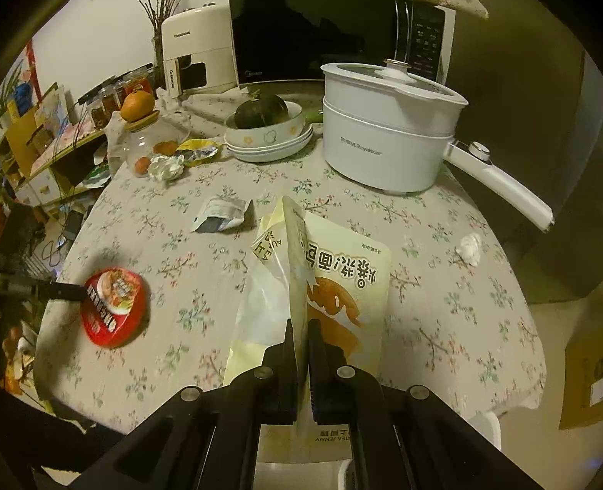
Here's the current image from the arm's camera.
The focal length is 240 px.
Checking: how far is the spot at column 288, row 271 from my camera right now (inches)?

Its depth is about 4.8 in.

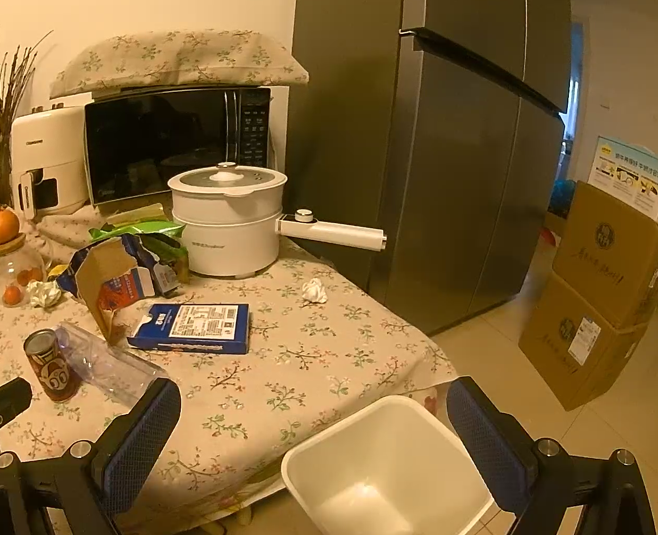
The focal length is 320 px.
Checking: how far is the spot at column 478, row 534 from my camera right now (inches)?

Its depth is about 16.7 in.

